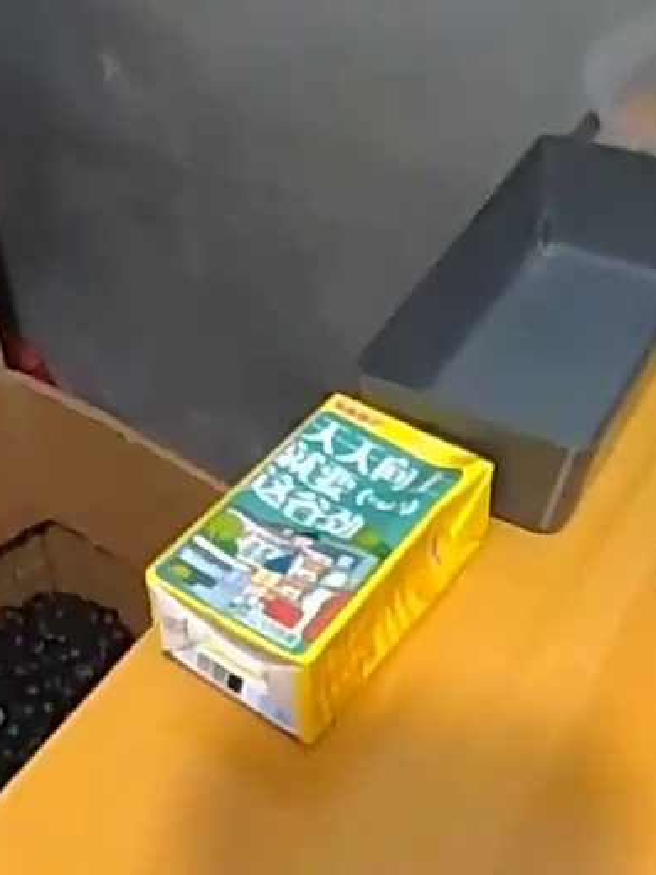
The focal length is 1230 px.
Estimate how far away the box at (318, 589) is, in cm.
40.4
